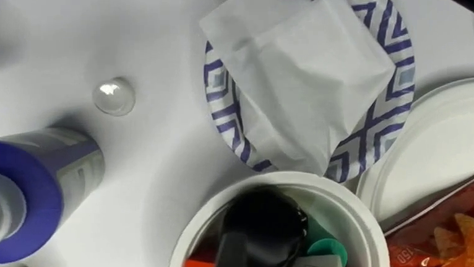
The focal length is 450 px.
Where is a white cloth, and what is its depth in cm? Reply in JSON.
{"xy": [307, 62], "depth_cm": 30.0}
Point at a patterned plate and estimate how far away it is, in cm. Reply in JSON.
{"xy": [365, 146], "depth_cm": 32.7}
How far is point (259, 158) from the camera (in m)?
0.30
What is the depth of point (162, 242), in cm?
33.5
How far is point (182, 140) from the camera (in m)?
0.32
